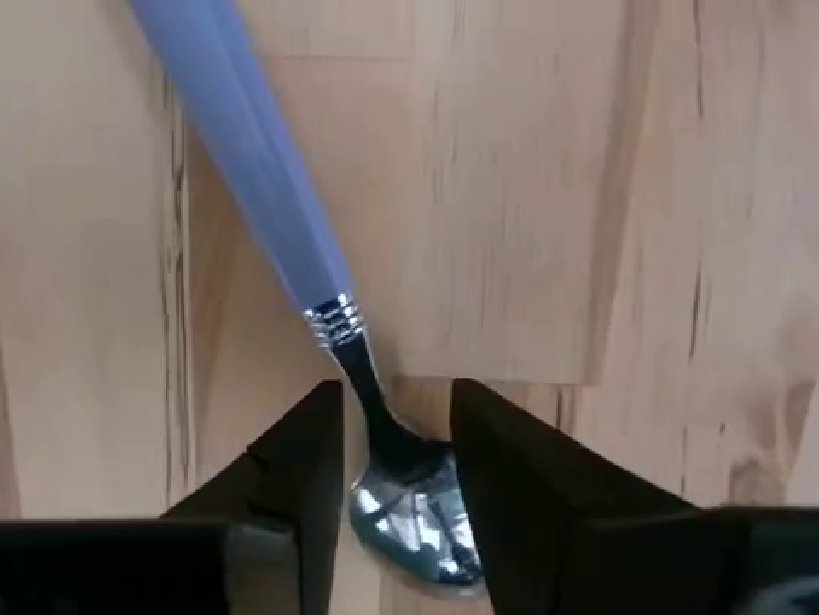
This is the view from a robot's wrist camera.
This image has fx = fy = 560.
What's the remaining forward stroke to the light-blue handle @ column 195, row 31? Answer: 1 centimeter
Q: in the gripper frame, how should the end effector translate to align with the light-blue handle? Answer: Left: 4 centimeters, then up: 7 centimeters
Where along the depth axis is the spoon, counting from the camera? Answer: 12 centimeters
